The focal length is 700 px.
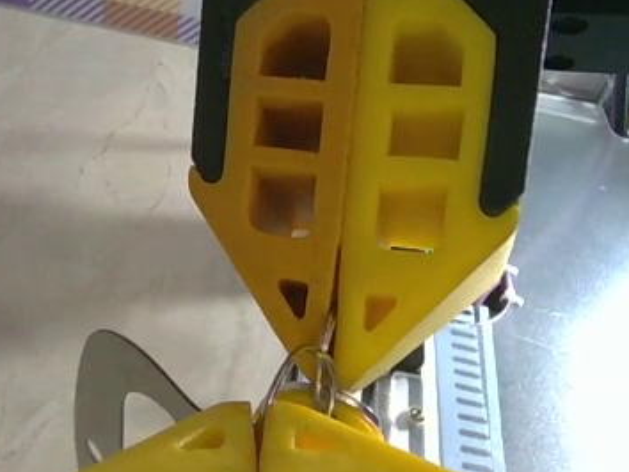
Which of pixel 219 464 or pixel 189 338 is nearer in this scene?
pixel 219 464

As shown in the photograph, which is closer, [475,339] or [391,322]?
[391,322]

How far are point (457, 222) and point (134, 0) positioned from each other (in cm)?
73.0

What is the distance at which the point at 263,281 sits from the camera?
0.108m

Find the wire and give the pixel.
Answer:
[317, 375]

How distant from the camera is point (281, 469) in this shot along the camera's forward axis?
0.075 meters

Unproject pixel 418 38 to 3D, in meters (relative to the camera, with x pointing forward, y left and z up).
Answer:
(0.102, -0.015, 0.029)

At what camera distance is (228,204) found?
0.353 feet

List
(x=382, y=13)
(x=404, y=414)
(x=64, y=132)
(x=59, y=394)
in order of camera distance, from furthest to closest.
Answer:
1. (x=64, y=132)
2. (x=404, y=414)
3. (x=59, y=394)
4. (x=382, y=13)

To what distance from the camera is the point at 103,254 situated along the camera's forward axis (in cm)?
48.3

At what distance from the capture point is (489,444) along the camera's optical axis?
0.450 meters

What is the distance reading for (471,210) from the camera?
101 millimetres

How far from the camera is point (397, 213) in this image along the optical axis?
0.107 meters

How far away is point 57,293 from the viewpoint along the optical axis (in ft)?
1.484

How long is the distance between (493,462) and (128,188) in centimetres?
31.8

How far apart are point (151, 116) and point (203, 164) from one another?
1.694 feet

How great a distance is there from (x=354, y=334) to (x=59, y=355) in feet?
1.182

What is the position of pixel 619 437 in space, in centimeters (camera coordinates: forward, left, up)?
(47.6, -19.5, -12.9)
